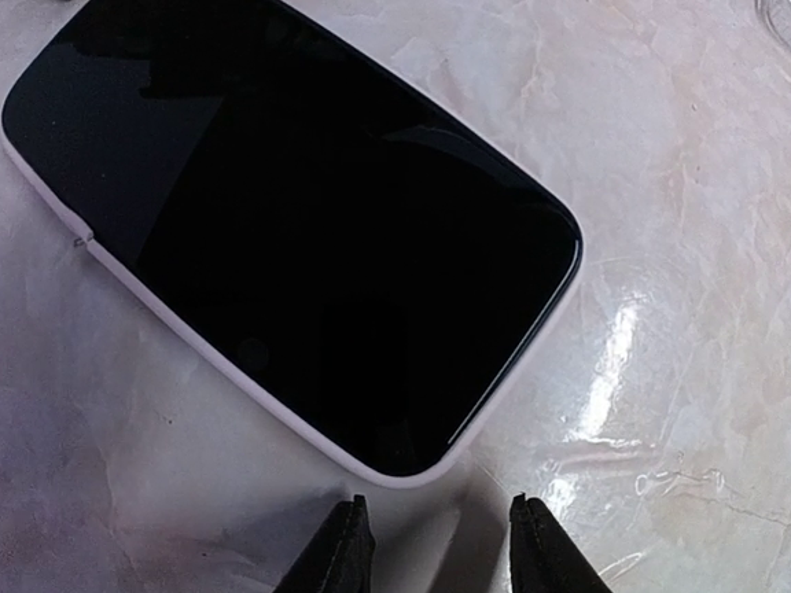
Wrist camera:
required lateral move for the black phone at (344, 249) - left
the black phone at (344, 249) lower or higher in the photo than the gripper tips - higher
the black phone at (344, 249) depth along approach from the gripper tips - 3.4 centimetres
